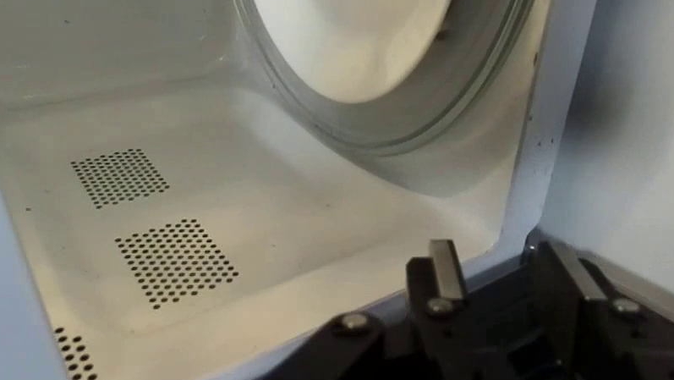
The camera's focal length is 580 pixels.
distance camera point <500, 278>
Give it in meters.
0.251 meters.

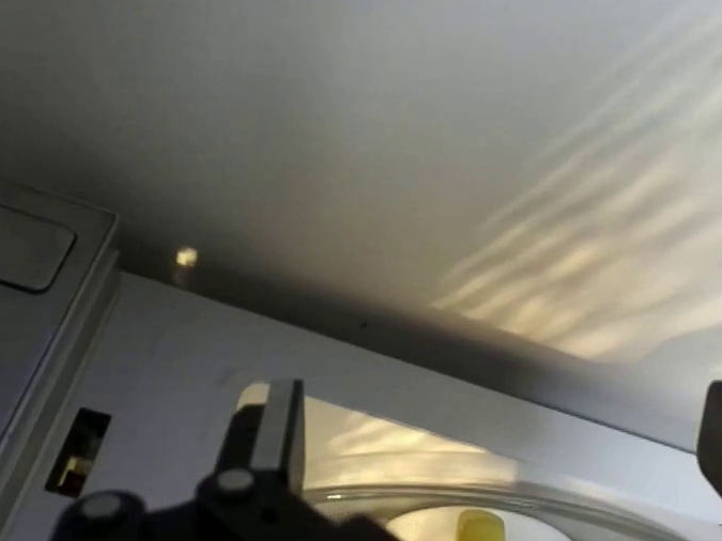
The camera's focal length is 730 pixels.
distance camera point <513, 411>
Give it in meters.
0.273 meters.

